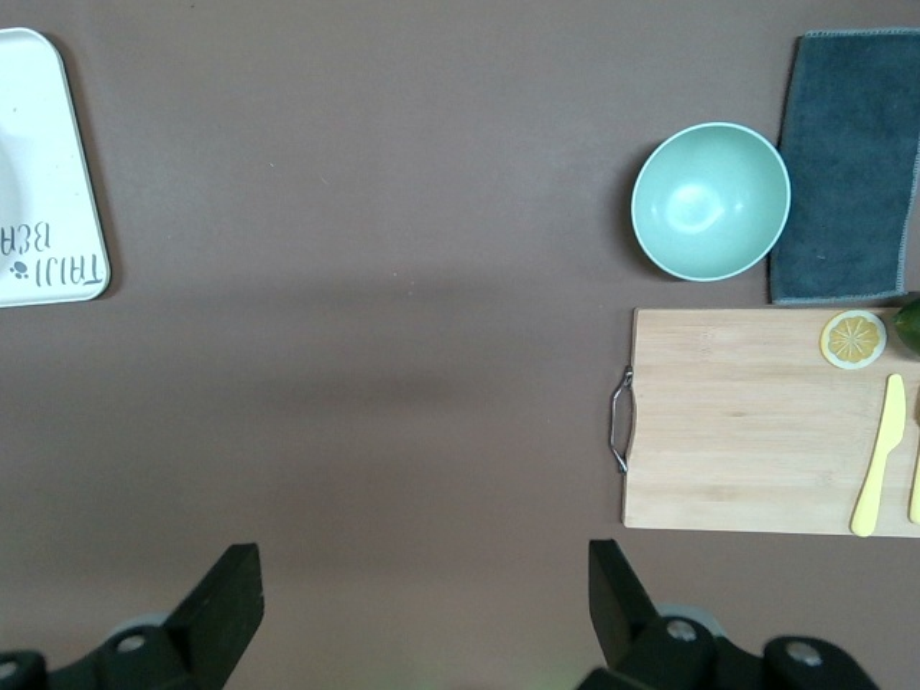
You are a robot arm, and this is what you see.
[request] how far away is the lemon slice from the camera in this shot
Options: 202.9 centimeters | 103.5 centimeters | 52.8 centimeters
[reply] 52.8 centimeters
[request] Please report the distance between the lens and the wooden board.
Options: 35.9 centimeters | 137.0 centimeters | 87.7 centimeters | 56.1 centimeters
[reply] 56.1 centimeters
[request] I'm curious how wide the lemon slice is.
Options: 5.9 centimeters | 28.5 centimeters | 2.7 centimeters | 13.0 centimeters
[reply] 5.9 centimeters
